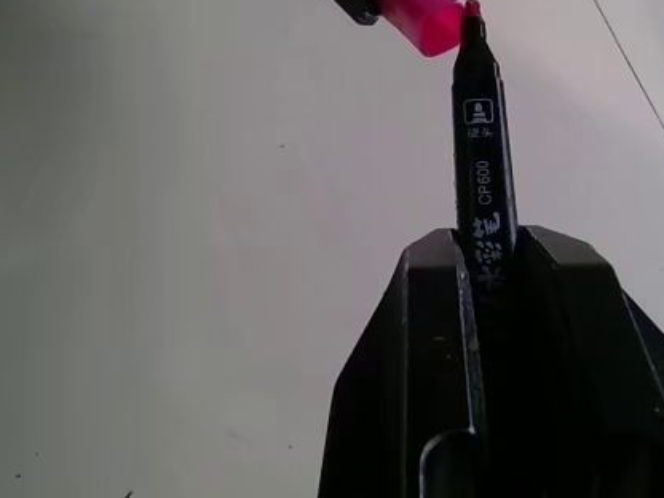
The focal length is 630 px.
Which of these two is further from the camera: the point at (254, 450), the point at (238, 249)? It's the point at (238, 249).
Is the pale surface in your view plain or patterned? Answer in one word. Plain
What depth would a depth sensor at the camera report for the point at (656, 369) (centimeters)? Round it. Around 6 centimeters.
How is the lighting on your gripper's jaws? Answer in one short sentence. The jaws are dark and in shadow, so little detail shows on them.
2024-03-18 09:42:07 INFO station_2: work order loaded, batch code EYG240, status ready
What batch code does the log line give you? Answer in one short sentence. The batch code is EYG240.
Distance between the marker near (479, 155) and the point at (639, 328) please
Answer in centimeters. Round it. Around 4 centimeters.
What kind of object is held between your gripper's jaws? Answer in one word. Marker
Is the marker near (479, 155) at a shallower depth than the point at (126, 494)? Yep
